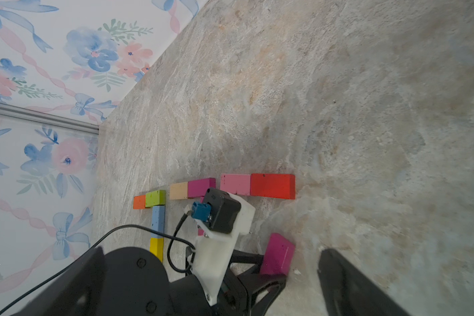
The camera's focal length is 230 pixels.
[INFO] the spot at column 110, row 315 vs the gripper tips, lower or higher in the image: Lower
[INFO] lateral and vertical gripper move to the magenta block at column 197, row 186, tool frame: Left by 37 mm, down by 179 mm
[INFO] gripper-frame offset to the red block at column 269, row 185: Right by 70 mm, down by 110 mm, forward by 185 mm
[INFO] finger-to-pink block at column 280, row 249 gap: 217 mm
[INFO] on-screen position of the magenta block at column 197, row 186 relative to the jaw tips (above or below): Above
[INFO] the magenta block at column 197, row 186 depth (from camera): 414 mm
